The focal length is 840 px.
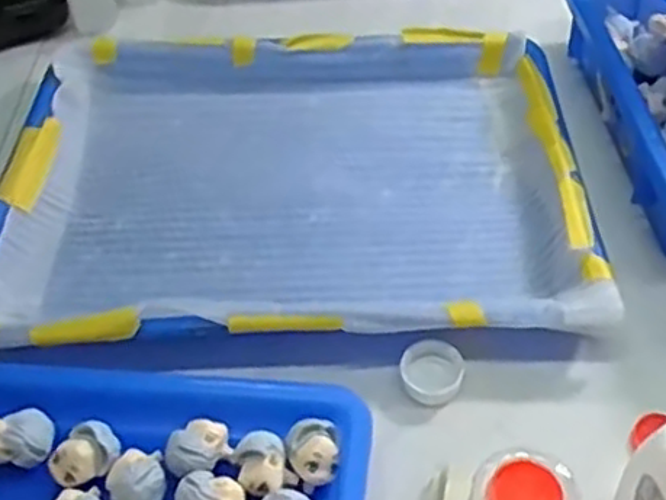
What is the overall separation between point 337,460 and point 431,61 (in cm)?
30.2

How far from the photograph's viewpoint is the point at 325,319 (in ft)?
1.36

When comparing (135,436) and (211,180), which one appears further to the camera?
(211,180)

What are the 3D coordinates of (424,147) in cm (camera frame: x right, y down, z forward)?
(5.8, -6.5, 53.0)

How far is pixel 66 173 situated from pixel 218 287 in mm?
133

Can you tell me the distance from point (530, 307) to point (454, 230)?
0.09 m

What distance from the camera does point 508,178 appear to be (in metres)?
0.51

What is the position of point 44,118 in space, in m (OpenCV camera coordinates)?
(-0.179, -0.082, 0.530)

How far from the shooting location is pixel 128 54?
0.58 m

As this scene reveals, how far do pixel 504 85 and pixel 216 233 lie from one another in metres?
0.22

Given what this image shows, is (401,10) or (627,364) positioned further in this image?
(401,10)

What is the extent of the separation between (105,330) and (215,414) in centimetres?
6.8

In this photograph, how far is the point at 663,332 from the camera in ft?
1.43

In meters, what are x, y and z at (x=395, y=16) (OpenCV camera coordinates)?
(0.050, -0.186, 0.655)

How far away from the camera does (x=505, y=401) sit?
1.348 feet

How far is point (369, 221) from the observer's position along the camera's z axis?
1.635 ft

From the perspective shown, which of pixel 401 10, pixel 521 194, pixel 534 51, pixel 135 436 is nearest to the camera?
pixel 135 436

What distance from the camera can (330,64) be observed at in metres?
0.57

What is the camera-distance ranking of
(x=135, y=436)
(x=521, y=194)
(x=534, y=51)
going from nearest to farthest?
(x=135, y=436), (x=521, y=194), (x=534, y=51)

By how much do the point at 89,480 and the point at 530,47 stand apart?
381mm

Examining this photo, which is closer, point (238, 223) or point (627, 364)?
point (627, 364)

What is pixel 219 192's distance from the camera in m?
0.51

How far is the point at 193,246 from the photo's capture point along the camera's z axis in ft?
1.59
